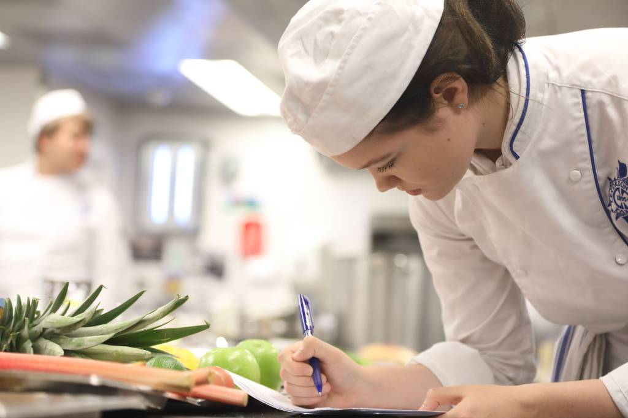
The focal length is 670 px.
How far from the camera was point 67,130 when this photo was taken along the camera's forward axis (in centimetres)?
358

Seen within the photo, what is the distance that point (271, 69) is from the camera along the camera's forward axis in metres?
3.68

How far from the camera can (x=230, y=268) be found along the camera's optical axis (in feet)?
22.2

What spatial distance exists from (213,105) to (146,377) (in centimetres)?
603

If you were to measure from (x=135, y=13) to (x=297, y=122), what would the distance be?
307 cm

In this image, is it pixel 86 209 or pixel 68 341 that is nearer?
pixel 68 341

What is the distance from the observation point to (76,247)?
370cm

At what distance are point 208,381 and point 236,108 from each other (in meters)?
5.80

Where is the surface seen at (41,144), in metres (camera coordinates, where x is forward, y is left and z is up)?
(3.67, 1.49, 0.35)

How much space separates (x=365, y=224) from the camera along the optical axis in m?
6.69

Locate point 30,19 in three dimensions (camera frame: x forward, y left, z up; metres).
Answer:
(4.41, 1.86, 1.24)

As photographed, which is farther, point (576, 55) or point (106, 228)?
point (106, 228)

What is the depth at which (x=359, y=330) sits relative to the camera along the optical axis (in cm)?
572

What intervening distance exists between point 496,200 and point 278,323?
401 centimetres

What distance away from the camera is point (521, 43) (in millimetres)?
1031

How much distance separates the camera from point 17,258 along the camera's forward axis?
363 cm

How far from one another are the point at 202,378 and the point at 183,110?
20.9 ft

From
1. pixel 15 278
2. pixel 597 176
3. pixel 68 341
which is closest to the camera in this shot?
pixel 68 341

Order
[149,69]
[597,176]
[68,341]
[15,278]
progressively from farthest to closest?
[149,69] → [15,278] → [597,176] → [68,341]

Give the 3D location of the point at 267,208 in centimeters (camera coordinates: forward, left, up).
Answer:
(679, 47, 0)

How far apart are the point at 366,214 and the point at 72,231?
351 cm

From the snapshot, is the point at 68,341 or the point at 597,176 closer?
the point at 68,341

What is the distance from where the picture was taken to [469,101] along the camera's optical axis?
0.97 metres
